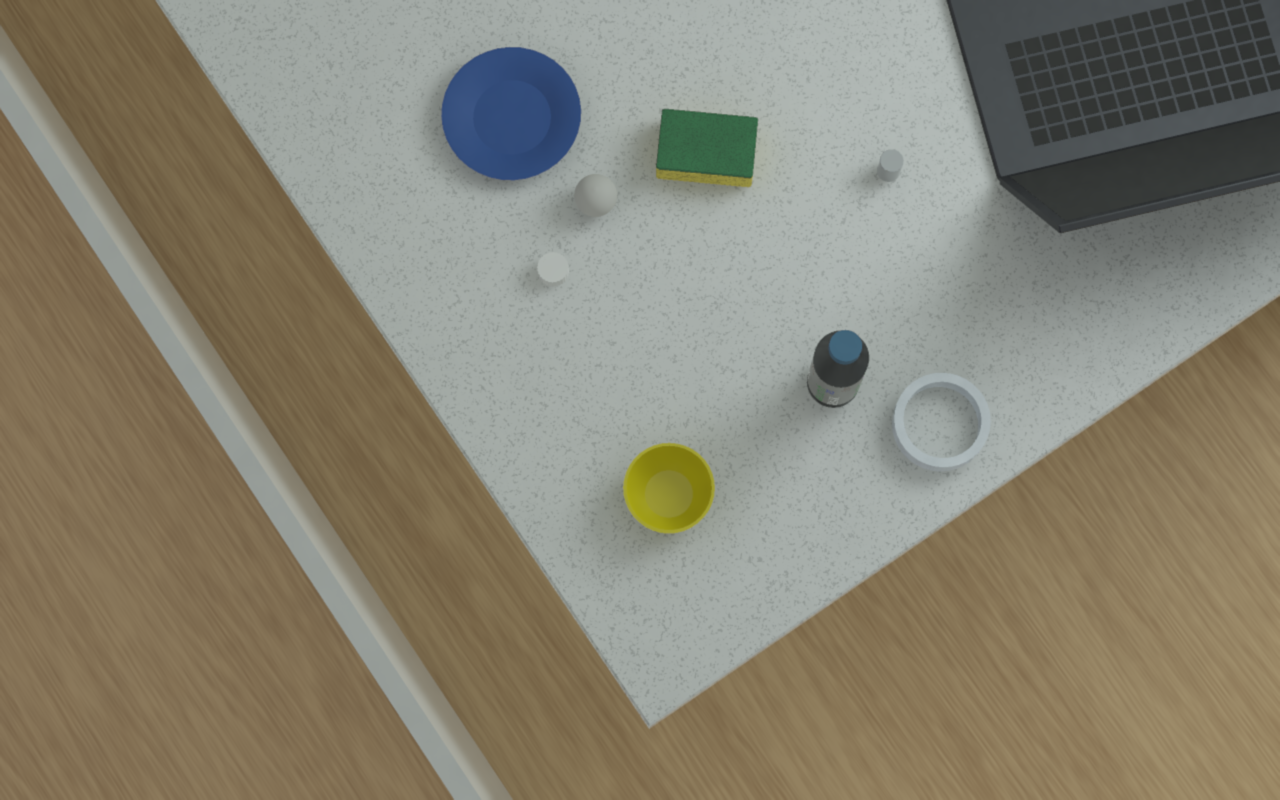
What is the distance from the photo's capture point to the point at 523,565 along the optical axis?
3150 mm

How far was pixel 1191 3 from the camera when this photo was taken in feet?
7.924

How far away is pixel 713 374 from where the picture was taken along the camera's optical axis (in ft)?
7.713

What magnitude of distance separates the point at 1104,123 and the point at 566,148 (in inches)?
21.29

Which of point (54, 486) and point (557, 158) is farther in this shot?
point (54, 486)

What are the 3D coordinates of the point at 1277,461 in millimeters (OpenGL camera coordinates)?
(850, -82, -3174)

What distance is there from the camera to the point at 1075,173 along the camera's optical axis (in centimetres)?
233.0

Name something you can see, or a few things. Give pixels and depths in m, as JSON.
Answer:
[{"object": "cylinder", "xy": [890, 165], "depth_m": 2.360}, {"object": "plate", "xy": [511, 113], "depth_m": 2.404}]

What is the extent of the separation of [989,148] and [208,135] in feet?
4.262

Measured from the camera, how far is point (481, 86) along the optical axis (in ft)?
7.896

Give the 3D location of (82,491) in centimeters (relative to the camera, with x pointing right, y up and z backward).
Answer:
(-74.3, -12.2, -317.3)

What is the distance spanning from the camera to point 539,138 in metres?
2.398

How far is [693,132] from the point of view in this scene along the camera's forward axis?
93.06 inches

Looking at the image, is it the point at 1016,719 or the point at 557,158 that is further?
the point at 1016,719

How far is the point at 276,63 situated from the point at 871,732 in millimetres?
1232

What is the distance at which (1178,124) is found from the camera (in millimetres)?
2390

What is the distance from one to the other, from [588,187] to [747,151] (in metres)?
0.162

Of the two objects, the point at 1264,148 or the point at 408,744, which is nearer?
the point at 1264,148
